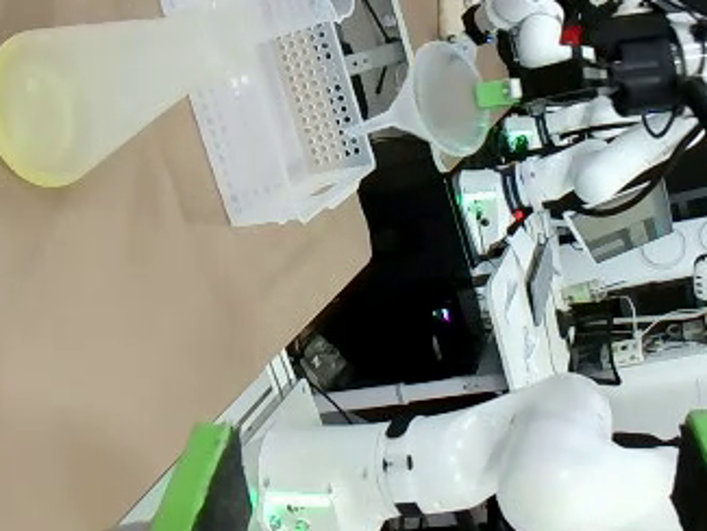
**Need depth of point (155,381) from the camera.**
56.9 cm.

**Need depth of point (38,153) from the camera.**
49.3 cm.

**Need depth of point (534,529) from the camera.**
72.1 cm.

